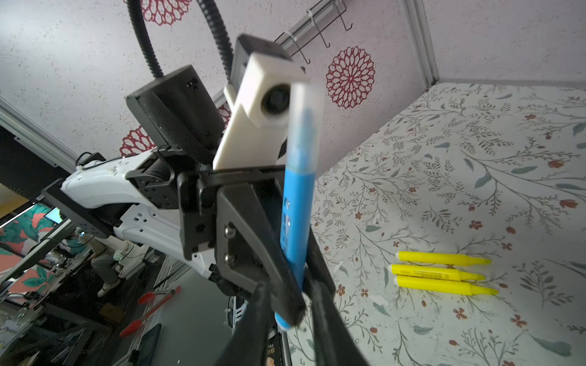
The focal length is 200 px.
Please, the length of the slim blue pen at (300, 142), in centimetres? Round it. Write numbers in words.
Nine centimetres
